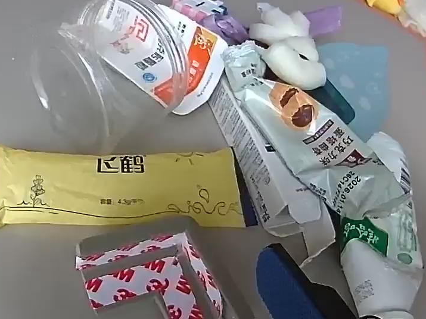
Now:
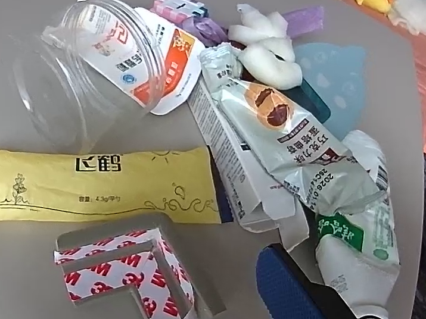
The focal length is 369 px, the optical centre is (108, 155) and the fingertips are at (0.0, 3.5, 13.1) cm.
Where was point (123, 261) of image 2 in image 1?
[147, 267]
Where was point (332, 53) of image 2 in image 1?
[355, 54]
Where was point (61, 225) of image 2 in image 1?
[82, 229]
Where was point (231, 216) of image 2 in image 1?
[255, 220]
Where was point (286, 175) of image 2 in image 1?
[312, 178]
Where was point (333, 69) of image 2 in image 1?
[357, 70]
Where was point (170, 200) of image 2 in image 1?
[194, 203]
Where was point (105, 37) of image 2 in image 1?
[123, 34]
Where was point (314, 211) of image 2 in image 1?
[341, 214]
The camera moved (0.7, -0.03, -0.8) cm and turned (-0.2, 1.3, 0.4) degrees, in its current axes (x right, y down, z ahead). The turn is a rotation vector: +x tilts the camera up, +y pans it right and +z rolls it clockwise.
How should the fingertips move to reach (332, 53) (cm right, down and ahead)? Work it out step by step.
Same point in image 1: (355, 54)
Lens distortion: too large to triangulate
Depth by eye ≈ 19.8 cm
Right of the camera ≈ 14.4 cm
Down from the camera ≈ -6.5 cm
Offset = (right, down, depth) − fingertips = (14.4, -6.5, 19.8) − (0.0, 3.5, 13.1) = (14.4, -10.0, 6.7) cm
Is that point where the fingertips would close? no
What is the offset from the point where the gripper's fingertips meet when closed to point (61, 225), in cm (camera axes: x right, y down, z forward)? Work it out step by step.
Same point in image 1: (82, 229)
Lens distortion: too large to triangulate
Depth by eye ≈ 19.2 cm
Right of the camera ≈ -2.5 cm
Down from the camera ≈ 3.8 cm
Offset = (right, down, depth) − fingertips = (-2.5, 3.8, 19.2) − (0.0, 3.5, 13.1) = (-2.5, 0.3, 6.1) cm
Is that point where the fingertips would close? no
